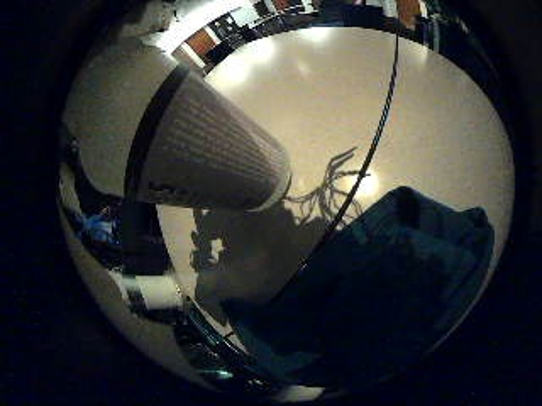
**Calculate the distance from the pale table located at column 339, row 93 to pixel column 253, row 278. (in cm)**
24.8

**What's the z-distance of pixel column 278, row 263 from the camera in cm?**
10.5

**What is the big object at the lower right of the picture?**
It is a dark teal object that looks like a piece of cloth or a soft bag.

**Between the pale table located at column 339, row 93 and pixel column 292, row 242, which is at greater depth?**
pale table located at column 339, row 93

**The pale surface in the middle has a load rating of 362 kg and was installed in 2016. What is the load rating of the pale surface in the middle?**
Its load rating is 362 kg.

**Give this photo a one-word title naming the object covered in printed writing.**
Cup

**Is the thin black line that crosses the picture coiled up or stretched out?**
It is stretched out in a gentle curve.

